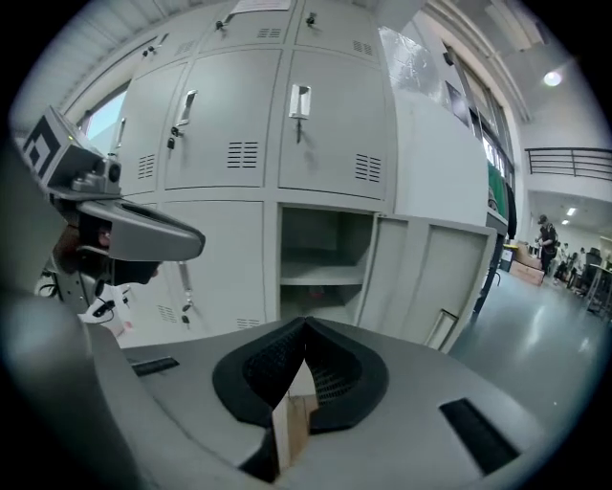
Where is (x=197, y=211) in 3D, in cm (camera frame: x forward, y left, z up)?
(28.3, 24.7, 7.7)

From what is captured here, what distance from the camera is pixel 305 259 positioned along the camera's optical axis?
0.588 meters

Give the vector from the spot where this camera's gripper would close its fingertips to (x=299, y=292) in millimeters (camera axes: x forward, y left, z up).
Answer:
(615, 20, -195)

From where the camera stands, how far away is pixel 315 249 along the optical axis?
0.758 m

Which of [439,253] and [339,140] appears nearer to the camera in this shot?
[439,253]

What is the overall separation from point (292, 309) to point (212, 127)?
2.187ft

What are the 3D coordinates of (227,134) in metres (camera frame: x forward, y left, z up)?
(0.251, 0.173, 0.243)

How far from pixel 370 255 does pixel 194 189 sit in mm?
458

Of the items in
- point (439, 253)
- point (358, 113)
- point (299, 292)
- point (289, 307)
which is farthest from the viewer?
point (299, 292)

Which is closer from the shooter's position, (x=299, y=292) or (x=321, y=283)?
(x=321, y=283)

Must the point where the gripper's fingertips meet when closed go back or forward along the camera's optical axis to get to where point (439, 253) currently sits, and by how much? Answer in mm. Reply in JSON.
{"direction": "forward", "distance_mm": 91}

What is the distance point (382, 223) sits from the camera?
1.072 feet

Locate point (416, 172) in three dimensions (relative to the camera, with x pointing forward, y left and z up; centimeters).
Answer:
(27.5, -26.7, 17.1)

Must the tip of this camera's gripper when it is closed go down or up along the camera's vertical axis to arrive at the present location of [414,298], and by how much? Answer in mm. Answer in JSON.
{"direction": "down", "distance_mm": 55}

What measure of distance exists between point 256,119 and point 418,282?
0.480 meters

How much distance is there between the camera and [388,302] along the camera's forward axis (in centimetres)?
30.5

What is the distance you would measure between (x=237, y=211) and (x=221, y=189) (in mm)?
62

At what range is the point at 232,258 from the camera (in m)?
0.320

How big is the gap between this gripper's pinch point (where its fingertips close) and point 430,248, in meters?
0.260

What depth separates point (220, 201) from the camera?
0.286m

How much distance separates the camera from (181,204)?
0.273m

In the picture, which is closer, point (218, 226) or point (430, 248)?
point (430, 248)

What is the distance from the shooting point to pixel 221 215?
29.4cm

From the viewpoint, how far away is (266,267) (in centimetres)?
33.4

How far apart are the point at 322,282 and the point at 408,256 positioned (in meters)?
0.247

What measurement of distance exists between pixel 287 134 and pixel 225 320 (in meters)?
0.506

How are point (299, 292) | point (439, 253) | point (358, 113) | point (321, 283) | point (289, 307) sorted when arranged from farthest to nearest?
point (299, 292)
point (289, 307)
point (321, 283)
point (358, 113)
point (439, 253)
